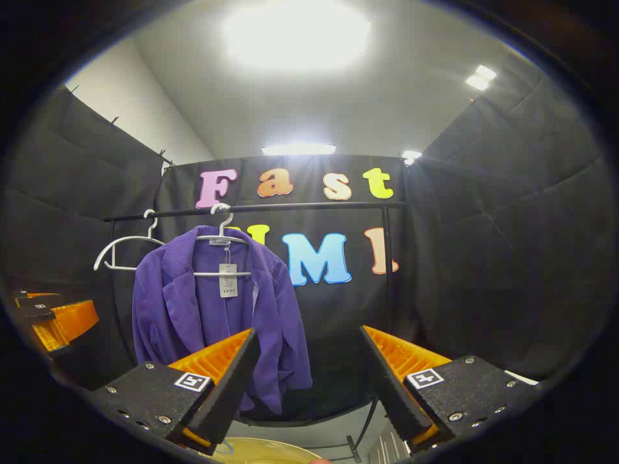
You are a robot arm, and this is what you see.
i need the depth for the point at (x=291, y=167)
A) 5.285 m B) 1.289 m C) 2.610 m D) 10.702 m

B) 1.289 m

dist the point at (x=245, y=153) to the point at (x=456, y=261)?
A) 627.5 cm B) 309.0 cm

B) 309.0 cm

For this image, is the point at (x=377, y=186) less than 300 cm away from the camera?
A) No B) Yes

B) Yes

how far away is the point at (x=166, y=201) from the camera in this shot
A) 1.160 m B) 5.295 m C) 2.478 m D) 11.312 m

A) 1.160 m

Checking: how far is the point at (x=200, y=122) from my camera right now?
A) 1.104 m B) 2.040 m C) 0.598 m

B) 2.040 m

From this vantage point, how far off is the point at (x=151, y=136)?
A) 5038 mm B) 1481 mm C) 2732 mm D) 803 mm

B) 1481 mm

